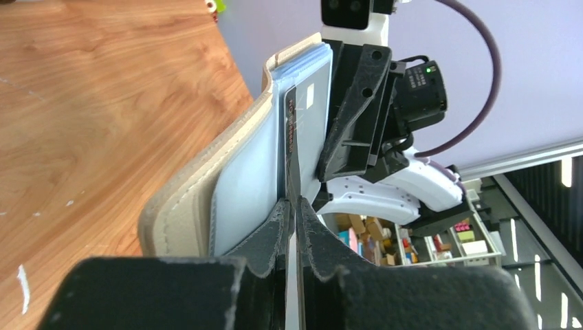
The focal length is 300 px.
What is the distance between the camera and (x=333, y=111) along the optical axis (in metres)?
0.23

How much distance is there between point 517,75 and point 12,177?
32.40 inches

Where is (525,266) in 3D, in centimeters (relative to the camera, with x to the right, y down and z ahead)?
(308.5, 132.8, 396.2)

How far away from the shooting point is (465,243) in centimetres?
410.6

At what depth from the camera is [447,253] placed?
4.11 metres

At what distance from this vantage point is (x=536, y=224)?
4.07 m

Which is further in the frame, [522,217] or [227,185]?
[522,217]

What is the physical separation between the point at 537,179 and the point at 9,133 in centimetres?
521.6

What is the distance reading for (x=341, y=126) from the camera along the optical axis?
19.8cm

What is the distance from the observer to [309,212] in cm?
11.8

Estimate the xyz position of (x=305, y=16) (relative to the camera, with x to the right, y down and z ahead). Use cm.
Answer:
(1.8, -32.4, 63.1)

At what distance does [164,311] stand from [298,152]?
115 millimetres

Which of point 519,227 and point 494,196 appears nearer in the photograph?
point 519,227

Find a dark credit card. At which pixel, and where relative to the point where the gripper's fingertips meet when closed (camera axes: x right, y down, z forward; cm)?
(291, 137), offset (-0.1, -3.0, -2.0)

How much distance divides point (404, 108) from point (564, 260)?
193.68 inches

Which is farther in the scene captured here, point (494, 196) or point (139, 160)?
point (494, 196)

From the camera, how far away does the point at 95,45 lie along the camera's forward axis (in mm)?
322

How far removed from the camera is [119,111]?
0.33m
